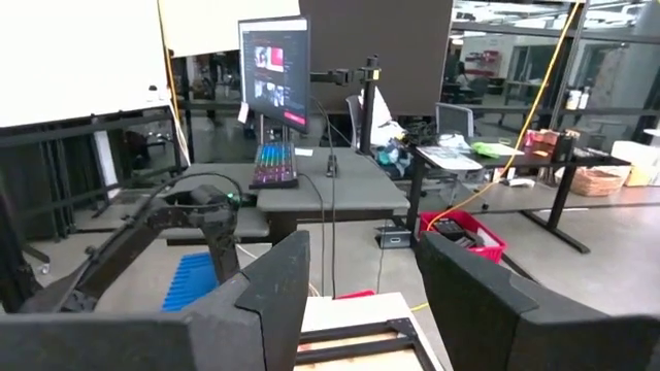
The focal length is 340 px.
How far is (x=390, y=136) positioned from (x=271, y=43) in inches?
77.35

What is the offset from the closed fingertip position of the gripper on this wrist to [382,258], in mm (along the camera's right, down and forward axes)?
(325, 508, 2333)

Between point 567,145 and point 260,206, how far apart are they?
228.0 cm

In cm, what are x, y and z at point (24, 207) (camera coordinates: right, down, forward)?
(-202.1, 13.9, 213.7)

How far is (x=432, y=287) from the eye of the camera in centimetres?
9.4

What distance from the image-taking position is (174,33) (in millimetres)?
2719

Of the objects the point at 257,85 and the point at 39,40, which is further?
the point at 39,40

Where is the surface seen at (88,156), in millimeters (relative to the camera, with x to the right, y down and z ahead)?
(-1935, -235, 2574)

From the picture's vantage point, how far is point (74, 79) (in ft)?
7.203

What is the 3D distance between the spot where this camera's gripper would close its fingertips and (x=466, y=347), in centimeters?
4.3

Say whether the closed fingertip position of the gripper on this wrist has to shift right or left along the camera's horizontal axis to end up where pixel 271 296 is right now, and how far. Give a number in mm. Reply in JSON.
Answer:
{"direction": "left", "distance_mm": 23}

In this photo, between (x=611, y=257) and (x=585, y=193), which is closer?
(x=611, y=257)

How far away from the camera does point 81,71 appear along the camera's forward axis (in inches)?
87.33

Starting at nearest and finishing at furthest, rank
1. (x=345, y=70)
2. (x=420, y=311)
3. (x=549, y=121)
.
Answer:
(x=345, y=70)
(x=420, y=311)
(x=549, y=121)

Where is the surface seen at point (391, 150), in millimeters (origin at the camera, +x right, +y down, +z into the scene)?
(486, -312, 2949)

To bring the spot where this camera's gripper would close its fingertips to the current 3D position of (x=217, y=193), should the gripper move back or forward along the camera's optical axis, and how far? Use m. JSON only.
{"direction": "forward", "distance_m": 0.425}

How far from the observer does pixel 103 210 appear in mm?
2798

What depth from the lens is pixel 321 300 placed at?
899mm

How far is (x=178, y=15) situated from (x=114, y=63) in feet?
2.199

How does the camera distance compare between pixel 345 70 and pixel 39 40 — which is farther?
pixel 39 40

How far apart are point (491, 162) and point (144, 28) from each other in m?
2.687

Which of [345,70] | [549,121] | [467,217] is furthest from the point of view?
[549,121]

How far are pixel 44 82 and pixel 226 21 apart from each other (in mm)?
1424

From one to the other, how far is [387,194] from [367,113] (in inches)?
18.60

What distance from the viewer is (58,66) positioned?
6.893 ft

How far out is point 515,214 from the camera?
319.6 cm

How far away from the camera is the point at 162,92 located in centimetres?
271.0
